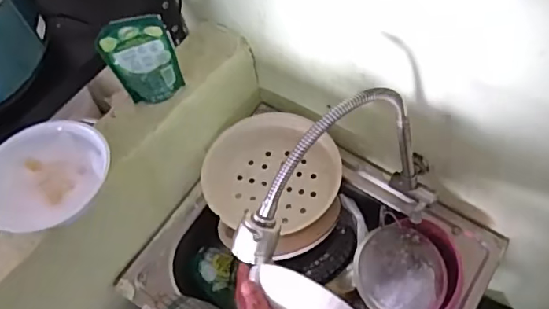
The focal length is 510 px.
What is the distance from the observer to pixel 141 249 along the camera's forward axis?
0.863 meters

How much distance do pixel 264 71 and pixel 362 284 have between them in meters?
0.384

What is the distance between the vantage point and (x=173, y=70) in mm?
762

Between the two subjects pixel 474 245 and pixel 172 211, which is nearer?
pixel 474 245

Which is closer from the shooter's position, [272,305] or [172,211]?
[272,305]

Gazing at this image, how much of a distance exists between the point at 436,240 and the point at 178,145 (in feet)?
1.475

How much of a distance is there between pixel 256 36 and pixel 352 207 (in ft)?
1.062

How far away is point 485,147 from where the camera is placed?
656mm

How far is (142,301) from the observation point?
0.827m

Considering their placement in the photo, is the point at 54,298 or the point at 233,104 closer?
the point at 54,298

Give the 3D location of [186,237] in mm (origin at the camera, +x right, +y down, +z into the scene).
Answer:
(-144, 139, 873)

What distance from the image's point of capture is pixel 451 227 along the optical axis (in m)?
0.821

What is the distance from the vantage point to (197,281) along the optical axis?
885 mm

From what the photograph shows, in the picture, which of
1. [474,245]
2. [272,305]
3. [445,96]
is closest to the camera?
[272,305]

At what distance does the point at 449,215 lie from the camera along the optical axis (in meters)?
0.832

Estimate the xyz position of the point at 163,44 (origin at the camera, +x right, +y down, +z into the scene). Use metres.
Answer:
(-0.147, -0.150, 0.728)

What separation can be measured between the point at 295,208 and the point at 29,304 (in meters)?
0.398

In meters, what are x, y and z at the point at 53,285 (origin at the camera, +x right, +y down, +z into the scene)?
(-0.302, 0.182, 0.754)

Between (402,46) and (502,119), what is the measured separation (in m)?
0.156

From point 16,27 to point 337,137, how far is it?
508 millimetres

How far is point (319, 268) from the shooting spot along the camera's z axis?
32.63 inches

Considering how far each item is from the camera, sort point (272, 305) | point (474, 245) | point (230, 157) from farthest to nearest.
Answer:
point (230, 157) > point (474, 245) > point (272, 305)

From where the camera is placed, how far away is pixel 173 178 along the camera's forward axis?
89.5 centimetres
